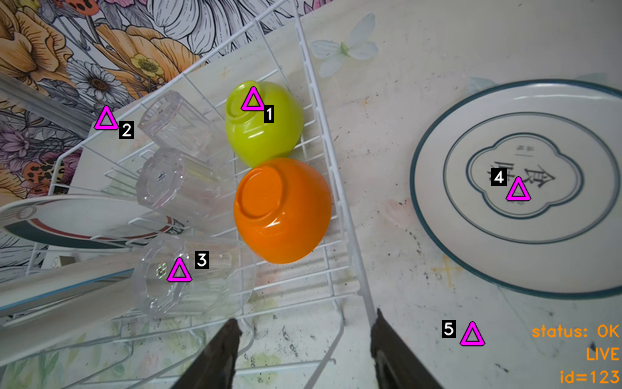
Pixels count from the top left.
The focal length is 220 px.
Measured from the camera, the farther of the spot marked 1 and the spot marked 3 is the spot marked 1.
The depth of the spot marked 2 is 0.627 meters.
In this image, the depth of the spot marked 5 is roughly 0.184 meters.
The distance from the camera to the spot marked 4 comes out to 0.193 meters.
